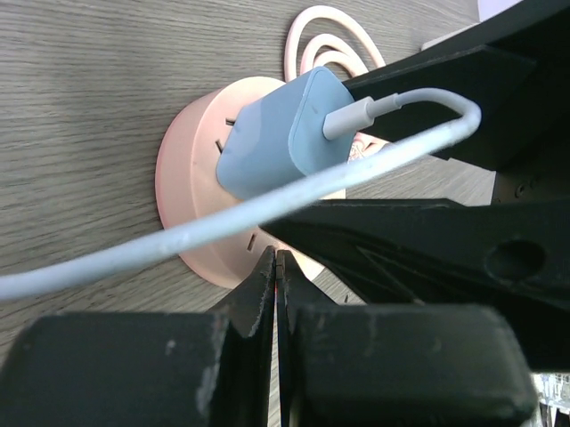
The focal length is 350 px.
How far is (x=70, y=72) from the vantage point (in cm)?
12.7

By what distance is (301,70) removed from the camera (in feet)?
0.693

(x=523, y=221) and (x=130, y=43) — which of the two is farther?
(x=130, y=43)

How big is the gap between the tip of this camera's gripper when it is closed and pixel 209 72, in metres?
0.097

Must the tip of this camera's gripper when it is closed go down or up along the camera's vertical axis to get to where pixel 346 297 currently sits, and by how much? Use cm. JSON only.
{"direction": "down", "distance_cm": 3.9}

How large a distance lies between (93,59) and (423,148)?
0.423 ft

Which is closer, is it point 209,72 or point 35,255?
point 35,255

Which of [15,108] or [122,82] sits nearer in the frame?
[15,108]

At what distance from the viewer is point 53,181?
4.75 inches

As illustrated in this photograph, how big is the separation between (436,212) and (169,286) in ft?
0.375

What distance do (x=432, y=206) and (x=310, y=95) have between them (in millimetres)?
57

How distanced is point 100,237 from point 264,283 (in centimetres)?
6.9

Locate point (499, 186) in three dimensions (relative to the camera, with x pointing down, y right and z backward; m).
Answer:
(-0.012, 0.085, -0.137)

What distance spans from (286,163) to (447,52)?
0.061m

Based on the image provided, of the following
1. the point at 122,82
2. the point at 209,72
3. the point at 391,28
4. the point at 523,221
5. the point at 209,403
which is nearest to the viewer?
the point at 209,403

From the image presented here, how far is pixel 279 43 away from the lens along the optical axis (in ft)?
0.686

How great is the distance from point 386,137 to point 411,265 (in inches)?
2.86

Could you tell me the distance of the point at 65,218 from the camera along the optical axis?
0.123 m

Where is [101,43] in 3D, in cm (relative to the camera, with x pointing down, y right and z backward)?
(-6.7, -7.2, -13.5)

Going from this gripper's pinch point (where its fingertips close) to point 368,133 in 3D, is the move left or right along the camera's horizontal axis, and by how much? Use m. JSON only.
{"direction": "right", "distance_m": 0.037}

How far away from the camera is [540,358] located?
0.075 m

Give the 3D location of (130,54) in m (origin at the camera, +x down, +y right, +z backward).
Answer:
(-0.066, -0.064, -0.143)

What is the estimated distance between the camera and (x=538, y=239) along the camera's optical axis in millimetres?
61

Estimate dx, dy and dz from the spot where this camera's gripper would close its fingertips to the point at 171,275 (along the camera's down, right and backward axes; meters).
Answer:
(0.008, -0.046, -0.001)

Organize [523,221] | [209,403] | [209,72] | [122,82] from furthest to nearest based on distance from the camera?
[209,72]
[122,82]
[523,221]
[209,403]

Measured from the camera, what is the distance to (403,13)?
1.127 ft

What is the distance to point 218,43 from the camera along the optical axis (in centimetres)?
17.6
